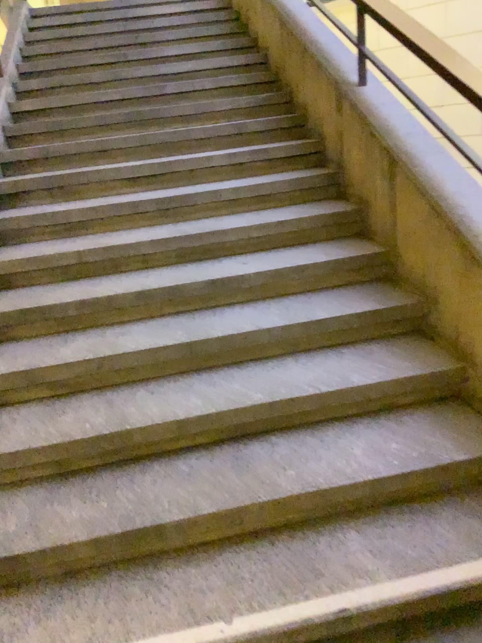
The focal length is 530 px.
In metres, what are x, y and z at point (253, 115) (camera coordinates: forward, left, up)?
(3.58, -0.09, 1.34)

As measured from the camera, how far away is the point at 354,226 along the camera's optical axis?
273cm

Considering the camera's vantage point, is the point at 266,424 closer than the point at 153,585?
No

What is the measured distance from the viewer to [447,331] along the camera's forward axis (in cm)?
210

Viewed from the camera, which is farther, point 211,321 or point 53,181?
point 53,181

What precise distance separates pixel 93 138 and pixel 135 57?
127cm

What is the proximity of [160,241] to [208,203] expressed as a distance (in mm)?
467

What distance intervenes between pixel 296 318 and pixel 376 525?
0.87m

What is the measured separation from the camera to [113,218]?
9.51 ft

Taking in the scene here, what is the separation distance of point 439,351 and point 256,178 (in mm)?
1557

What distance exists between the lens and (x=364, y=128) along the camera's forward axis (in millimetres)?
2543

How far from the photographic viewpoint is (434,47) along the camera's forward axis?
80.9 inches

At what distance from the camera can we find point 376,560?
1.58 m

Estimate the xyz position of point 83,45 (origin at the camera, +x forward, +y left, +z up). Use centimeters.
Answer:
(457, 135, 232)

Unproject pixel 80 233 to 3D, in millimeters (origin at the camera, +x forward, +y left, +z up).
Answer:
(2807, 842, 427)

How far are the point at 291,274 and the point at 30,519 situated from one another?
4.86 ft

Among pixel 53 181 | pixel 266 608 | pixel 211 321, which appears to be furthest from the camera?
pixel 53 181

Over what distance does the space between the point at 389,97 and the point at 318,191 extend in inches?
24.3

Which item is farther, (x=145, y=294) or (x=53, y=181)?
(x=53, y=181)

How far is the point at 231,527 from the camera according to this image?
5.67ft

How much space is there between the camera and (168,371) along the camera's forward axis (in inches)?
86.1

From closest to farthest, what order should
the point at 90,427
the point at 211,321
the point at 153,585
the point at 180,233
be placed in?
the point at 153,585
the point at 90,427
the point at 211,321
the point at 180,233

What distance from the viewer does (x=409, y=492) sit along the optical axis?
180cm
